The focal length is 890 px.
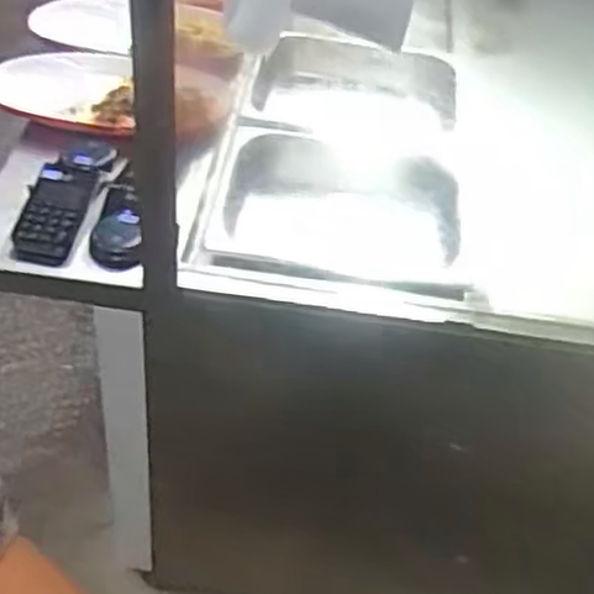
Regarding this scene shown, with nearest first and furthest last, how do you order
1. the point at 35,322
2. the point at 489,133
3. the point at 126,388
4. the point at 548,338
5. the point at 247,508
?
the point at 548,338
the point at 126,388
the point at 247,508
the point at 489,133
the point at 35,322

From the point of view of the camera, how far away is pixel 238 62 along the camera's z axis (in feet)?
4.33

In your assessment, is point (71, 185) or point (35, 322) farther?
point (35, 322)

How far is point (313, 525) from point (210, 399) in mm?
322

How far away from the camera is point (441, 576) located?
4.478ft

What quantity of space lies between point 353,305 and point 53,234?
361mm

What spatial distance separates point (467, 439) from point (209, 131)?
20.46 inches

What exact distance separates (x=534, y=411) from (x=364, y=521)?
36.8 centimetres

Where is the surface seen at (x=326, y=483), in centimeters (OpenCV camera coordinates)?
(4.1, 26.2, 126.6)

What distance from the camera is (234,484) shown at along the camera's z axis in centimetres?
130.1

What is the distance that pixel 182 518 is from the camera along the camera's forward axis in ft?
4.51

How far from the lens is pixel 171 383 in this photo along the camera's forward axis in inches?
44.36

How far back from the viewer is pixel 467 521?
1.25 m

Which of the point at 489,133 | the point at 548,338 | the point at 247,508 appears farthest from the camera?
the point at 489,133

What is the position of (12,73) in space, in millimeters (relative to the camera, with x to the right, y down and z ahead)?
(-409, -322, 1249)

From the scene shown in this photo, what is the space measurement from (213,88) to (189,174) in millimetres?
177

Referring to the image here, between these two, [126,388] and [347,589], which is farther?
[347,589]

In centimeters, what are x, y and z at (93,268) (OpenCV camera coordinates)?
(-23.6, -3.3, 101.9)

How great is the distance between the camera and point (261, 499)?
131.0cm

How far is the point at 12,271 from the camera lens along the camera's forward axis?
1015 millimetres

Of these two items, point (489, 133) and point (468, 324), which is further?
point (489, 133)

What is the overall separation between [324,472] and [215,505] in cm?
20.2

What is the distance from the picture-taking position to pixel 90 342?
1.92 meters
